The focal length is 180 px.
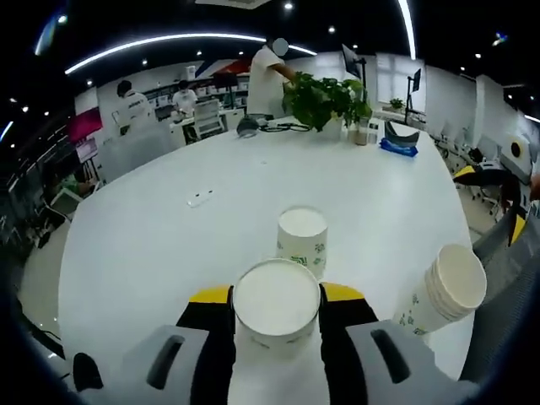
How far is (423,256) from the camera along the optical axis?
206 mm

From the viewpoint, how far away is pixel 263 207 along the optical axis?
1.154 ft

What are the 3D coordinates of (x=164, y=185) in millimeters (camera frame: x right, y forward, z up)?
(-340, 481, 51)

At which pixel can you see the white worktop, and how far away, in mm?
(152, 236), 293 mm

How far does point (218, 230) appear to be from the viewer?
0.995ft

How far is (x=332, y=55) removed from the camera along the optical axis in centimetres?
407.5

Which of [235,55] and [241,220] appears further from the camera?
[235,55]

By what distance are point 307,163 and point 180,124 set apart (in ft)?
8.545

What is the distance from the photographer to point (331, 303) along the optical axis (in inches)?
2.98

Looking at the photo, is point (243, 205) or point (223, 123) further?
point (223, 123)

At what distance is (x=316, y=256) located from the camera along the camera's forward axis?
0.182 meters

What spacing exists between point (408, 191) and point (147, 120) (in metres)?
2.426

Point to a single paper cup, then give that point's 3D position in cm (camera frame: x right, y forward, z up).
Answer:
(276,302), at (0.1, 8.5, -5.4)

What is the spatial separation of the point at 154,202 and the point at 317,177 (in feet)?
1.426

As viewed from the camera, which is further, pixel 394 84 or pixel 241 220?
pixel 394 84

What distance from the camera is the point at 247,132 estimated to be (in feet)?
2.770

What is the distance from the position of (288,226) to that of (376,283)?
0.489 ft

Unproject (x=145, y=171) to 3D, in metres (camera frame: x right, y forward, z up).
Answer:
(-0.566, 0.631, 0.132)

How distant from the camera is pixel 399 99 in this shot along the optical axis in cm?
284.9
